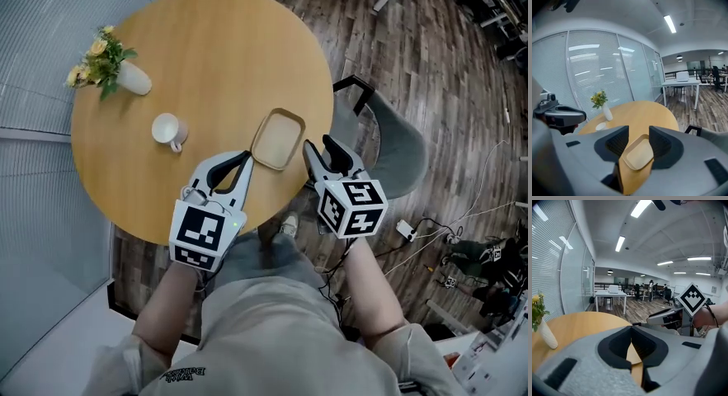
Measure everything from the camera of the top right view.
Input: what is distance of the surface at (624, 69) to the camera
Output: Depth: 49.5 in.
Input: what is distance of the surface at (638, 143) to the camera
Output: Depth: 10.2 in.
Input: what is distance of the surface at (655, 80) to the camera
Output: Depth: 93.8 in.
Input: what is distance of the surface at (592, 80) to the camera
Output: Depth: 33.7 in.
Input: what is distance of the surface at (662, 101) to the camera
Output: Depth: 81.9 in.
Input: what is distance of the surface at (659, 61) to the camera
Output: Depth: 115.1 in.
